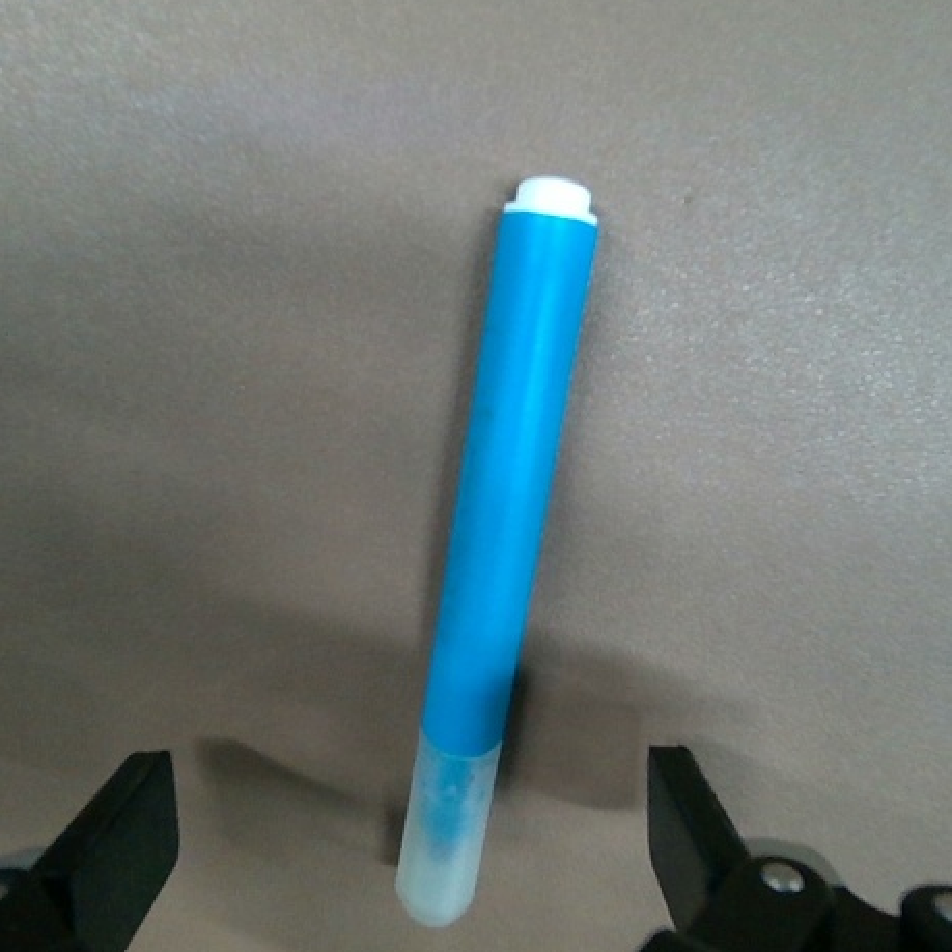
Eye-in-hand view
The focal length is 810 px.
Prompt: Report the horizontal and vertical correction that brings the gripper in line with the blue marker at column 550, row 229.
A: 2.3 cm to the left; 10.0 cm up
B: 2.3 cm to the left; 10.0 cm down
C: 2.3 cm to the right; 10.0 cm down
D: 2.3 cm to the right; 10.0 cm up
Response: D

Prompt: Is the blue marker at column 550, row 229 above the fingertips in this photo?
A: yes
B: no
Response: A

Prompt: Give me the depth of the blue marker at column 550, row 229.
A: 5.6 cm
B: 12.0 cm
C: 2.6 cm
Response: B

